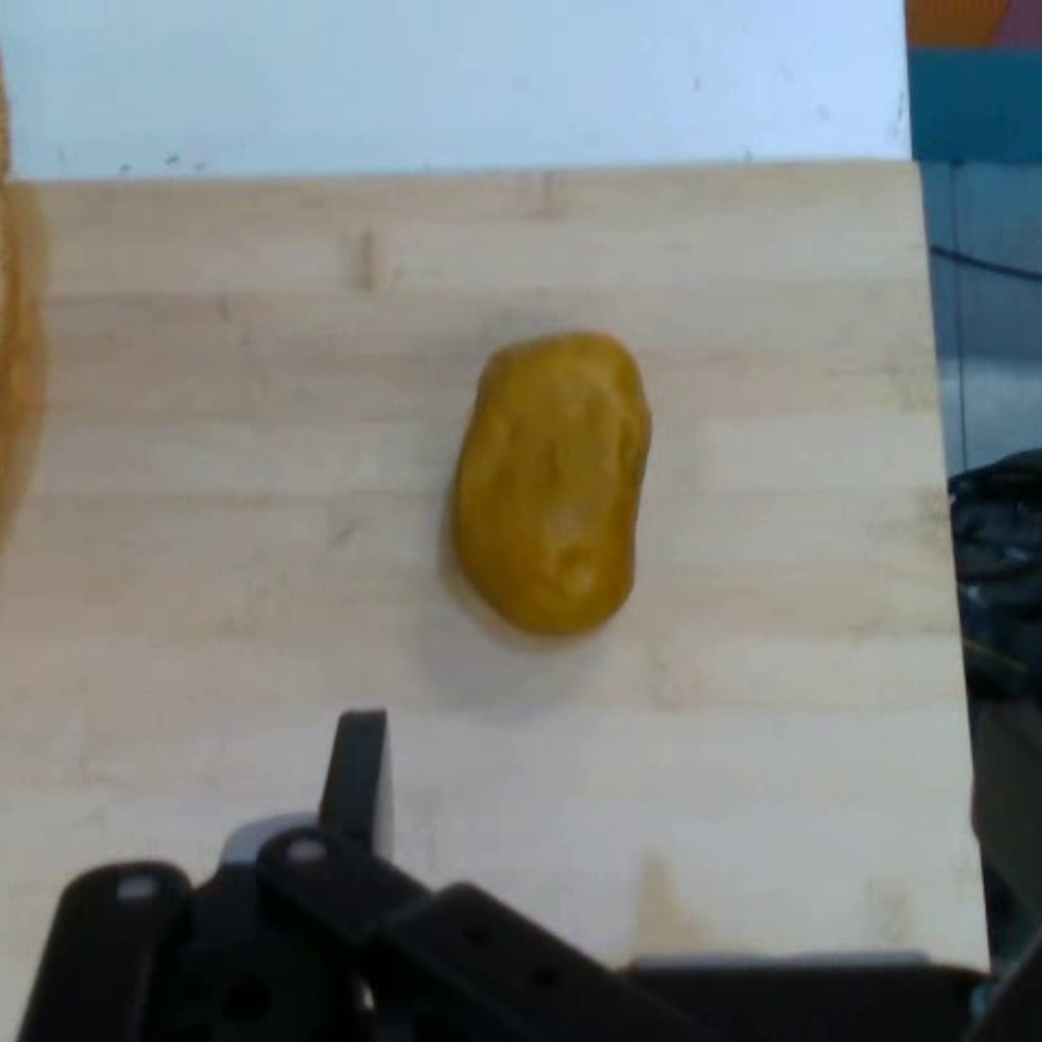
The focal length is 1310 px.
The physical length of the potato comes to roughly 0.092 metres.
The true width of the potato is 0.054 metres.
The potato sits 0.380 metres from the camera.
